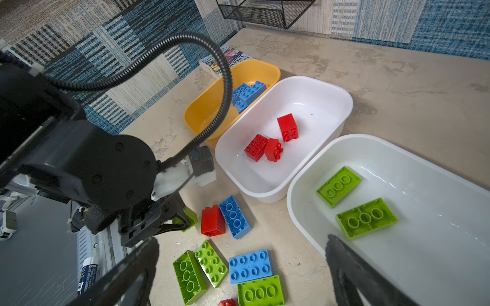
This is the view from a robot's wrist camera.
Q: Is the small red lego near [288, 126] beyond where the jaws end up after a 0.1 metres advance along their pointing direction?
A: Yes
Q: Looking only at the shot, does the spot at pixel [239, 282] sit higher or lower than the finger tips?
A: Lower
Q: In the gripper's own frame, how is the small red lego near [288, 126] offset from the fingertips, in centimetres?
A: 9.6 centimetres right; 2.8 centimetres down; 26.4 centimetres forward
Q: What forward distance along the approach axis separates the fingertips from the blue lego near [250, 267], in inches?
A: Approximately 3.6 inches
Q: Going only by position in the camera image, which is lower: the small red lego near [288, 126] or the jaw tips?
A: The jaw tips
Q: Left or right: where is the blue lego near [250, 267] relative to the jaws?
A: Right
